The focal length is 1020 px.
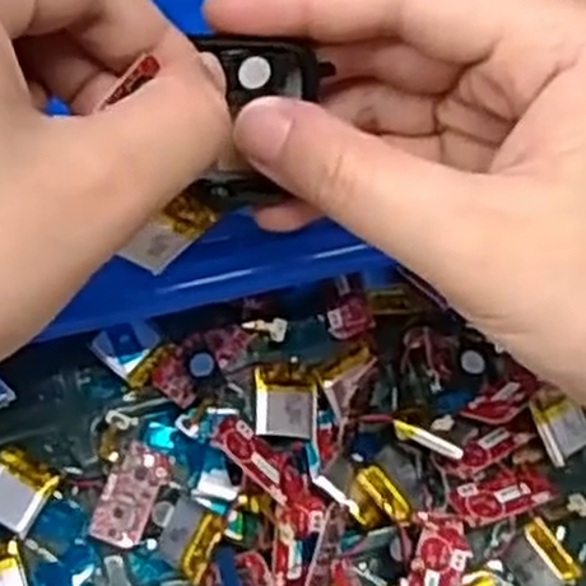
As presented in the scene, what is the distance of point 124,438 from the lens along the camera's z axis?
0.282m

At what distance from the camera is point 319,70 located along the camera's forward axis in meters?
0.227

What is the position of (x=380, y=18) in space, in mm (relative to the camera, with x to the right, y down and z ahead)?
(17, -55, 212)

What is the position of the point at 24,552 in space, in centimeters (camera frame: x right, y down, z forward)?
(-7.5, 7.3, 27.5)

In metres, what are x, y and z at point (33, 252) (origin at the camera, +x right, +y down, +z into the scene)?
(-0.042, -0.006, 0.161)

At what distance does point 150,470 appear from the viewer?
0.921 feet

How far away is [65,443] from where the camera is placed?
11.00 inches

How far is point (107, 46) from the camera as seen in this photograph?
0.200 metres

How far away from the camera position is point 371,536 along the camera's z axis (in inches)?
11.11

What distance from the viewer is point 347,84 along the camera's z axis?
0.789ft

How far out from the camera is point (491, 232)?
202 millimetres

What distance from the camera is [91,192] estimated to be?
16.8 cm
